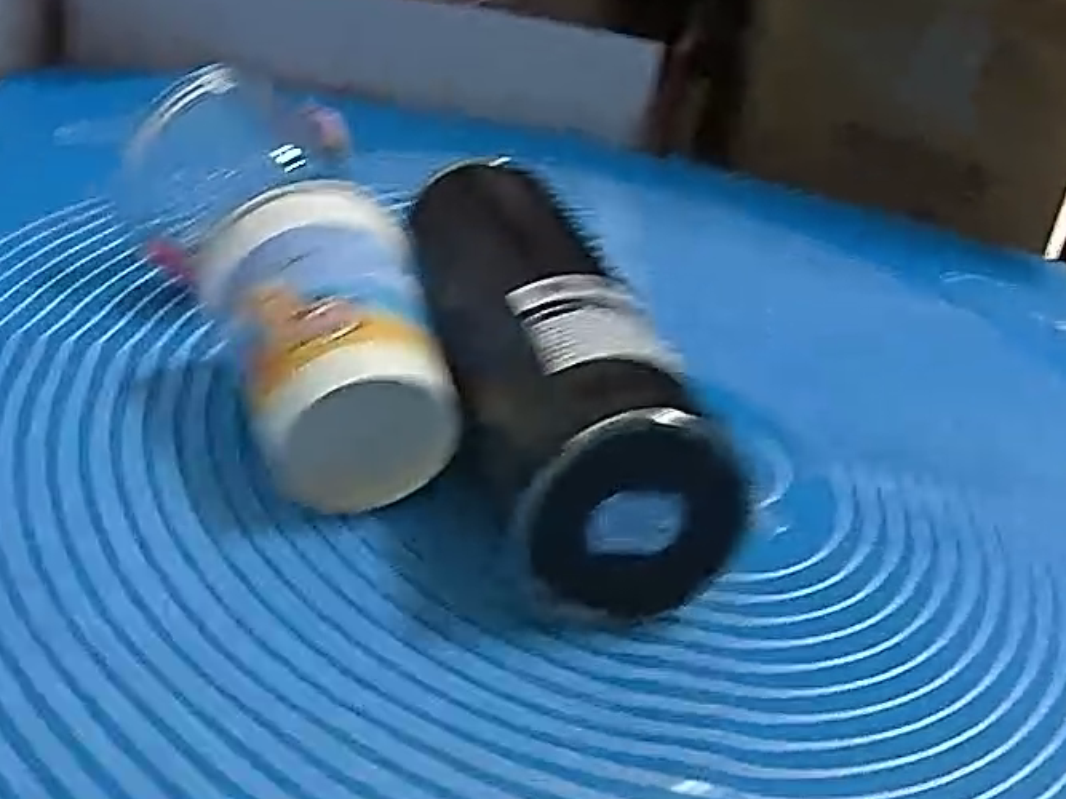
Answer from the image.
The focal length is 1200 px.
The estimated width of the black tumbler is sixty-two millimetres.
